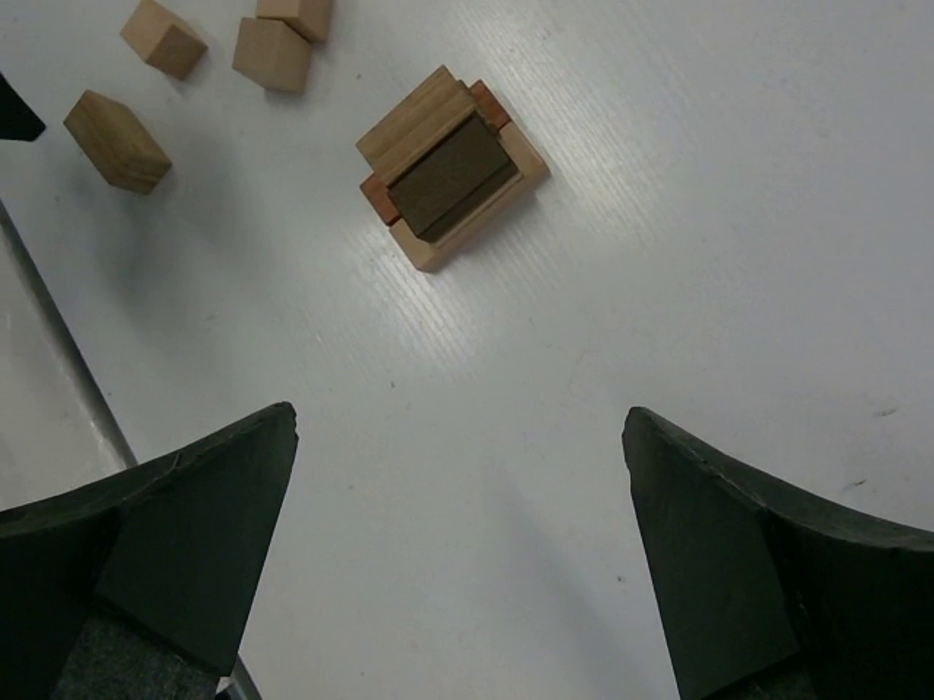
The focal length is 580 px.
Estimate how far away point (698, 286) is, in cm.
28.7
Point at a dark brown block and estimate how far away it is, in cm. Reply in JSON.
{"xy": [469, 166], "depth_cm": 27.5}
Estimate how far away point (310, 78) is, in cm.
34.8
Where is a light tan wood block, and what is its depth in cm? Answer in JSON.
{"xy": [435, 108], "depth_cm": 27.9}
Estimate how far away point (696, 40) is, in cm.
28.4
